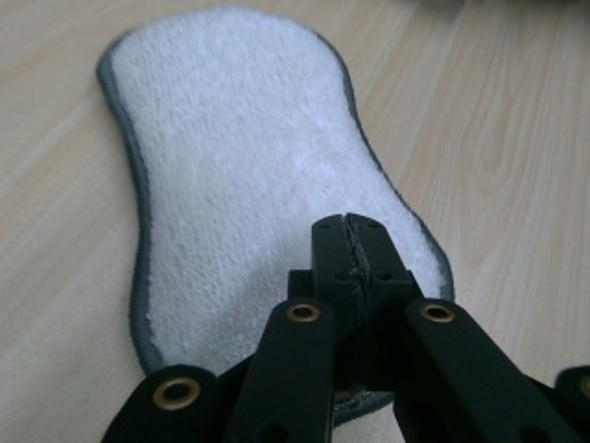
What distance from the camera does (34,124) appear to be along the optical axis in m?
0.15

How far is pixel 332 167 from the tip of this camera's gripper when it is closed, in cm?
3.4

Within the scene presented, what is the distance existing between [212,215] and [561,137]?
0.18 m

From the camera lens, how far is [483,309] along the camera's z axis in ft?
0.47

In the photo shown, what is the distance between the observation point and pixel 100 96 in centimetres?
15.8

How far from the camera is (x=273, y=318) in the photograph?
7.1cm

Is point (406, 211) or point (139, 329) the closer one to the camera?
point (139, 329)

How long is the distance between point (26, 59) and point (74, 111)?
0.03 m

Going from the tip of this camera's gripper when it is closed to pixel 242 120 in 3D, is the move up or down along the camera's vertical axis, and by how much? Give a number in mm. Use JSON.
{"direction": "up", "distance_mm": 43}

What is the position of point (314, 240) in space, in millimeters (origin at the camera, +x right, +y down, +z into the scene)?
(5, 5, 96)

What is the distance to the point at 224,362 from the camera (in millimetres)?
94

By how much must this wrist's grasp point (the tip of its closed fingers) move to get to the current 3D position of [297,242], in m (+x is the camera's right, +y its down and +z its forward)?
(-0.013, -0.002, 0.001)

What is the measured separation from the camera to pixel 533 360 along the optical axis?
13.6cm

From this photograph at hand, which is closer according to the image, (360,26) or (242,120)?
(242,120)

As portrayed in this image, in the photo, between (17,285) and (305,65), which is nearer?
(17,285)

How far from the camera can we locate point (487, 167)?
0.18 m

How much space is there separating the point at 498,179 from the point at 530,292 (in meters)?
0.05

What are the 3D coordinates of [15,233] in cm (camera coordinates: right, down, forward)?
(-8.7, 0.4, 12.7)

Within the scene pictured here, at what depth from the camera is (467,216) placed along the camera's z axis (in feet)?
0.53

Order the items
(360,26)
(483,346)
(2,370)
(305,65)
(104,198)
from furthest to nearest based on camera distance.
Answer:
(360,26) → (305,65) → (104,198) → (2,370) → (483,346)

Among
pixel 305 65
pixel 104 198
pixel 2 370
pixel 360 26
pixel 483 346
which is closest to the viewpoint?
pixel 483 346

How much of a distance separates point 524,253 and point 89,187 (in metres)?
0.17

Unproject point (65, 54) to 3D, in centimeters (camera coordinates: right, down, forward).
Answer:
(-9.3, -6.8, 16.6)

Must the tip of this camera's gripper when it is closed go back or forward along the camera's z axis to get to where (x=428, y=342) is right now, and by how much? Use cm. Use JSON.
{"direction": "back", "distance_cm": 5.0}

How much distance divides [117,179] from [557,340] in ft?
0.55

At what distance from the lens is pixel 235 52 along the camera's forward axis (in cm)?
15.6

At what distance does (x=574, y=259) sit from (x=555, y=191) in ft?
0.11
